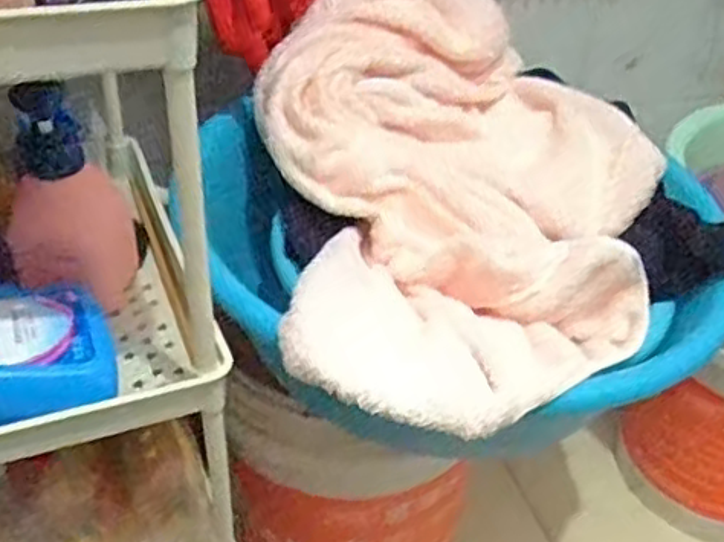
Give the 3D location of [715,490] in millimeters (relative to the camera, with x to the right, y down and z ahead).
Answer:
(430, 268, 1011)

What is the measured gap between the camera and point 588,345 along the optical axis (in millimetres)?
633

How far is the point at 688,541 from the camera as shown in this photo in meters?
1.084

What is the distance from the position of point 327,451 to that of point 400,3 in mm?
418

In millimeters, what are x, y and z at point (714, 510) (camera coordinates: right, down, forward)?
(441, 301, 1040)

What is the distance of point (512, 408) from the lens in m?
0.504

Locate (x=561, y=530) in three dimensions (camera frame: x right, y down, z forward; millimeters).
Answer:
(256, 334, 1075)

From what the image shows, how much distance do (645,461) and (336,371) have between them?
71.2 centimetres

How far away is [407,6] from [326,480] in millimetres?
450

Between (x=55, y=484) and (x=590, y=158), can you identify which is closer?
(x=55, y=484)

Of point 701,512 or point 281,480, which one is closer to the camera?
point 281,480

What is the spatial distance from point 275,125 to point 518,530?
688 mm

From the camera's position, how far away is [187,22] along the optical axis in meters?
0.392

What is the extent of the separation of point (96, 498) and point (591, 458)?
0.731 meters

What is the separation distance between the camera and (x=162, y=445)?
0.730 metres

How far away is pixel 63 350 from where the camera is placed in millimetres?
504

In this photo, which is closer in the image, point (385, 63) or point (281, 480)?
point (385, 63)

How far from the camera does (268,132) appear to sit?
0.696m

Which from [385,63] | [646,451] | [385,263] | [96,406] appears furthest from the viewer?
[646,451]

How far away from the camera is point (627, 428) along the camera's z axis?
1.059 m

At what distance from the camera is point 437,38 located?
78.9 centimetres

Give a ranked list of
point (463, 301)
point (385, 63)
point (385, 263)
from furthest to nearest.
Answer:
point (385, 63), point (385, 263), point (463, 301)

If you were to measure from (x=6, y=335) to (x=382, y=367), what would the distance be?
0.216 m
